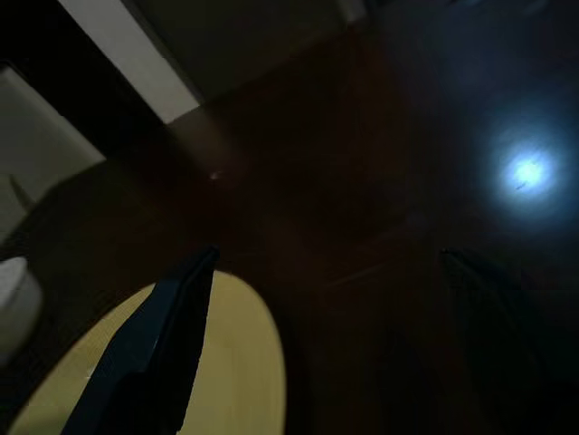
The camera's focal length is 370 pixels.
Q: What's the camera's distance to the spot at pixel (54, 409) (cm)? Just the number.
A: 24.6
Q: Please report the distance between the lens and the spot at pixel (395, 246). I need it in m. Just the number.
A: 0.211
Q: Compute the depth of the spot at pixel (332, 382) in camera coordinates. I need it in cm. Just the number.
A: 17.3
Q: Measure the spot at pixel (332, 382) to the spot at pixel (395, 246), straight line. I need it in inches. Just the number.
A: 3.3
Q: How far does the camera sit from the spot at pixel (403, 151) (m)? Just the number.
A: 0.265
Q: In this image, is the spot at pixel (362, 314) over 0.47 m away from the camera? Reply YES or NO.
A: NO.
